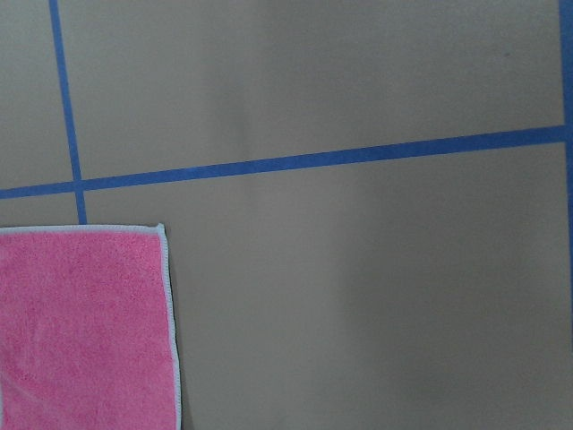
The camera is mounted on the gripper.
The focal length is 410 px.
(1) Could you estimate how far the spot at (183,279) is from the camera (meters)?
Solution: 0.359m
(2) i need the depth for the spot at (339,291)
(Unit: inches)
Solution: 12.2in
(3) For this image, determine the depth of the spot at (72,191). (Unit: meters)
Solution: 0.392m
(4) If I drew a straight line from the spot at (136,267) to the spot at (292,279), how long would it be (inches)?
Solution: 5.8in
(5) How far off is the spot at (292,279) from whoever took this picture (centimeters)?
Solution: 32.2cm
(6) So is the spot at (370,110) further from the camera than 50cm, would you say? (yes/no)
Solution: no
